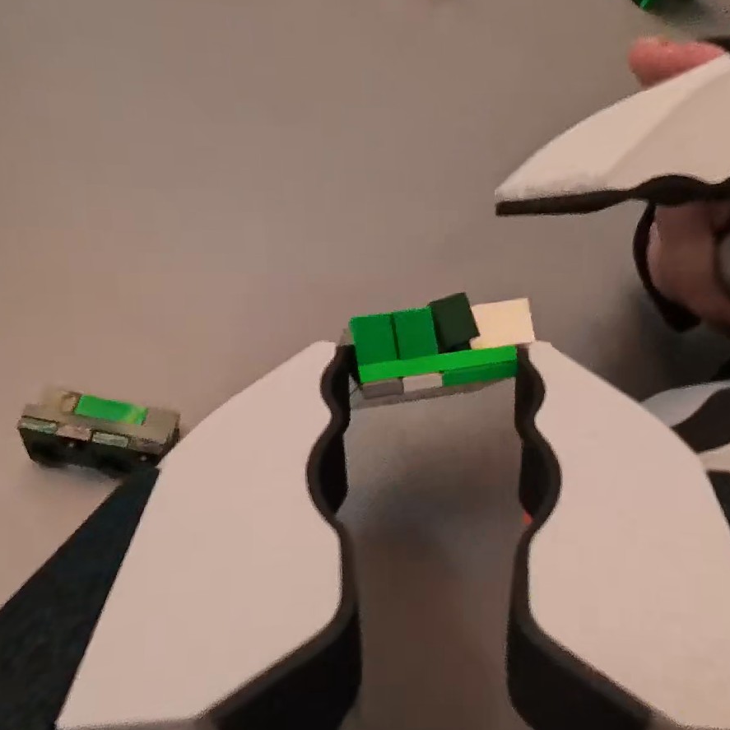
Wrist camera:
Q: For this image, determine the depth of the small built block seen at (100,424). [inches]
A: Maybe 6.5 inches.
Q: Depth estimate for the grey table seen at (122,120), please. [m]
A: Its depth is about 0.243 meters.
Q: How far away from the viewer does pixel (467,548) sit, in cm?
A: About 18.5 centimeters from the camera.
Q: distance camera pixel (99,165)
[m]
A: Pixel (99,165) sits about 0.230 meters away.
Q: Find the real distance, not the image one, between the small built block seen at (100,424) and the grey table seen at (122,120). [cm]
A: Straight line: 12.7 centimeters.
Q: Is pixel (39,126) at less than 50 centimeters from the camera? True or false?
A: true
